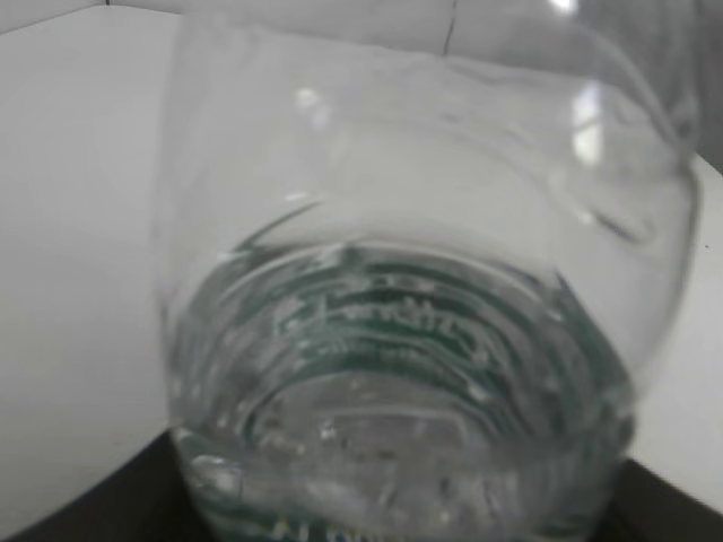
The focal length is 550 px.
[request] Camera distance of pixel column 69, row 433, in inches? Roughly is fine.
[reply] 6 inches
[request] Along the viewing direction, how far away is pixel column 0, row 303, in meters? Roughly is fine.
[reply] 0.20 meters
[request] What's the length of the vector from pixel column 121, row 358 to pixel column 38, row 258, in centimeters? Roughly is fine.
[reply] 7 centimeters
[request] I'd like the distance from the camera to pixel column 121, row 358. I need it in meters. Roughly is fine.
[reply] 0.19 meters
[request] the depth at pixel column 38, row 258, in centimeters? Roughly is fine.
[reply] 23 centimeters
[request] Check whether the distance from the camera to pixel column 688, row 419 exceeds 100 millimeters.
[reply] yes
